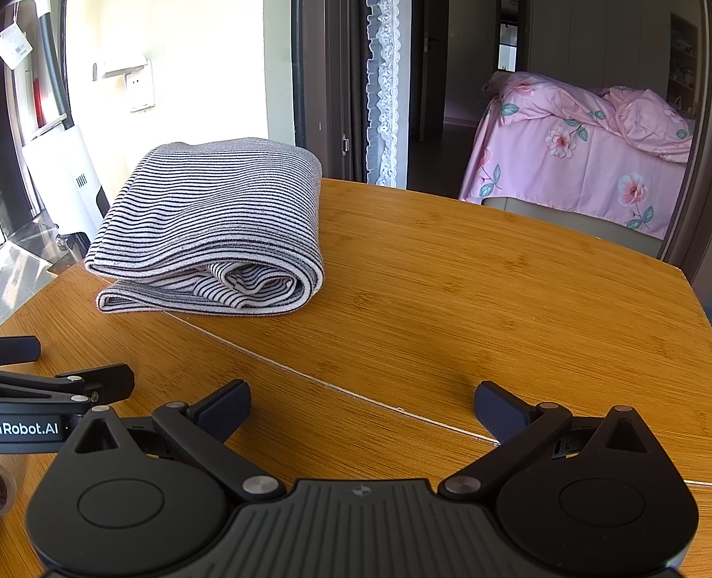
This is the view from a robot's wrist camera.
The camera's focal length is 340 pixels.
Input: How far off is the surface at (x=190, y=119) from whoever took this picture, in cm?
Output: 55.7
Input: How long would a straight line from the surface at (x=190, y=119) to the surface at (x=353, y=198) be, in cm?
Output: 45.0
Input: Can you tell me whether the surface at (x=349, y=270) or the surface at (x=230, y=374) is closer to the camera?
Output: surface at (x=230, y=374)
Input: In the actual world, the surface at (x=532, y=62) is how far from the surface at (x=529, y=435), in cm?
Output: 325.0
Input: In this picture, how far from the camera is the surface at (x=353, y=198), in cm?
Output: 35.1
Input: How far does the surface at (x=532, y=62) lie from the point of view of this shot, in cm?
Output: 217.8
